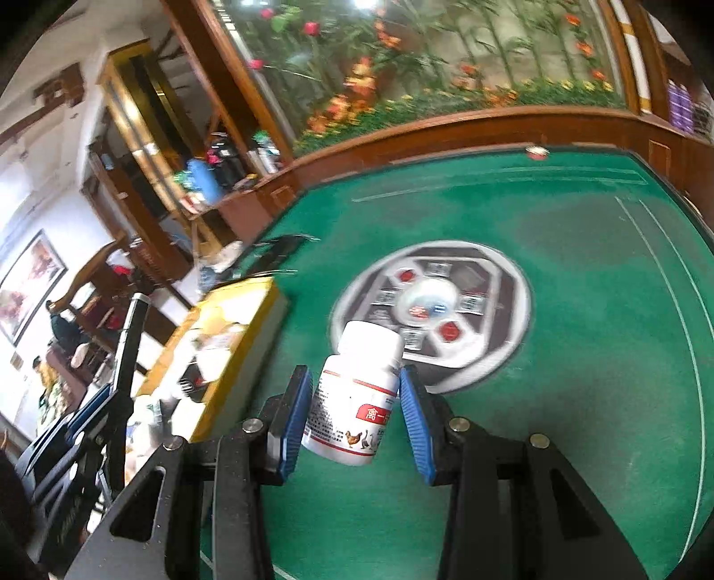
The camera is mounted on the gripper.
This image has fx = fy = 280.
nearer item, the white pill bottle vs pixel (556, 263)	the white pill bottle
